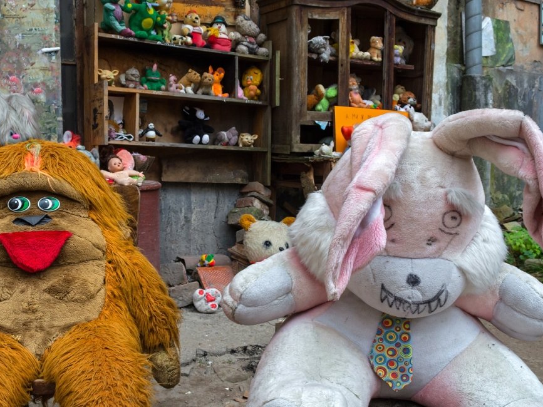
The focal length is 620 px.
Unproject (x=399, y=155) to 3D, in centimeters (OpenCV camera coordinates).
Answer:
(35, -13, 175)

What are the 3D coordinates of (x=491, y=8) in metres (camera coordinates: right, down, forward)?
(2.45, -2.18, 7.19)

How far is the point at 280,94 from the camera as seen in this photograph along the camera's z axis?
5.35 metres

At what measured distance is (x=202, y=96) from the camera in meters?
4.89

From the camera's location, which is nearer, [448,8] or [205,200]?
[205,200]

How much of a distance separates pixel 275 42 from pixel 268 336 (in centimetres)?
273

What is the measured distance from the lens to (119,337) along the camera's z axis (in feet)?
6.22

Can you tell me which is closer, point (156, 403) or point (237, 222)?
point (156, 403)

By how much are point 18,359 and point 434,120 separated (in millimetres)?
5903

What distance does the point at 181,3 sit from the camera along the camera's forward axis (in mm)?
5115

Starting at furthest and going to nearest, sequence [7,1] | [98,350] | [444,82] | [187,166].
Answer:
[444,82] > [187,166] > [7,1] > [98,350]

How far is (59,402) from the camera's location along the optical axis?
1.79m

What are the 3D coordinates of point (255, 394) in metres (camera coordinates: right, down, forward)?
(-0.05, 0.55, 1.81)

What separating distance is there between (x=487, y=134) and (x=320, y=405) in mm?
882

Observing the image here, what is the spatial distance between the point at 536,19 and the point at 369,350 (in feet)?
22.9

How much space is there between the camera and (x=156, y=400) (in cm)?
232

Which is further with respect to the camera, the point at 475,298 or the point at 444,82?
the point at 444,82

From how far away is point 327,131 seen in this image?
5.66m

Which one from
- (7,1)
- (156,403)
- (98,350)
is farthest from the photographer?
(7,1)

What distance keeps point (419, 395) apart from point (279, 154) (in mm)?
3621

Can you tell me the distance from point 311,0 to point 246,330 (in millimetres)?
2826

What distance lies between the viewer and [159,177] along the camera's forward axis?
509cm

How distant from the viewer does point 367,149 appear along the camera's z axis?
176cm
